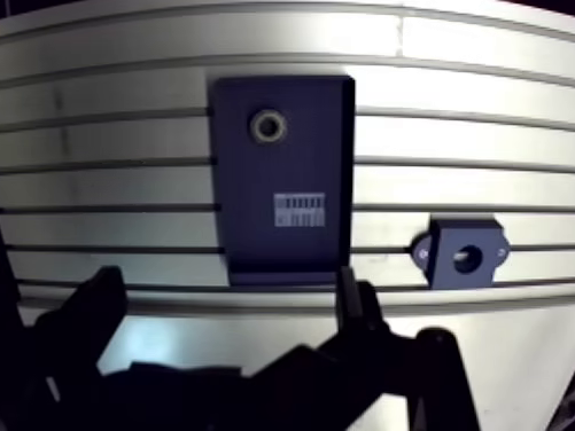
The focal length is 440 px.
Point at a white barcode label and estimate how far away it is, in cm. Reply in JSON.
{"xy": [298, 206], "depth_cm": 44.3}
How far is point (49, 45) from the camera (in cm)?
36.6
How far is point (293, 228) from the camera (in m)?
0.45
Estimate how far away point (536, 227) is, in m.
0.47
